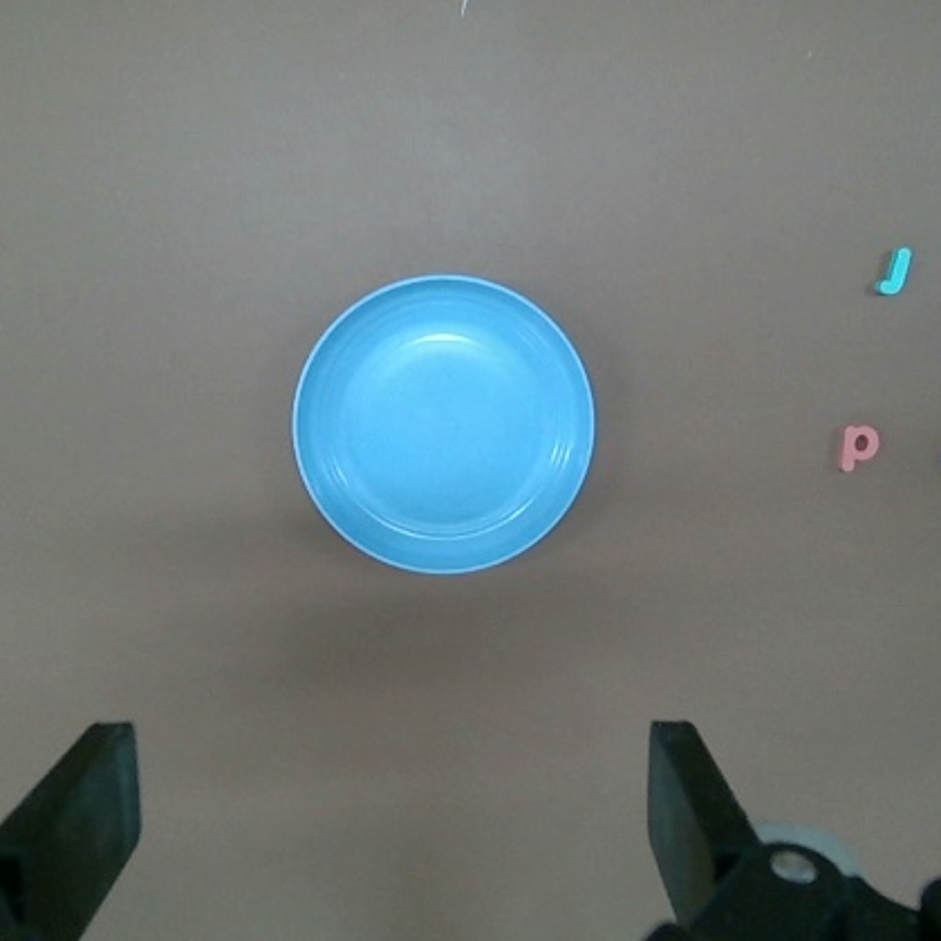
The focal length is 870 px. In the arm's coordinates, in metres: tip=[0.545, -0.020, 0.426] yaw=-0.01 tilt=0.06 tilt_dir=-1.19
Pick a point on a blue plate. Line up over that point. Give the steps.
Blue plate: pixel (440, 402)
Going straight down, the gripper lands at: (420, 414)
Error right in the picture ≈ 0.013 m
Error up in the picture ≈ 0.008 m
Picture right, in the arm's axes = (cos(yaw), sin(yaw)) = (cos(-0.01), sin(-0.01)) = (1.000, -0.010)
Picture up, in the arm's axes = (-sin(yaw), cos(yaw)) = (0.010, 1.000)
Move = error right × picture right + error up × picture up = 0.013 × (1.000, -0.010) + 0.008 × (0.010, 1.000) = (0.013, 0.008) m
Target = tip + move = (0.545, -0.020) + (0.013, 0.008) = (0.558, -0.012) m
Distance to move = √(0.013² + 0.008²) = 0.015 m
Already lined up (within 0.02 m)? 0.015 < 0.02, so yes
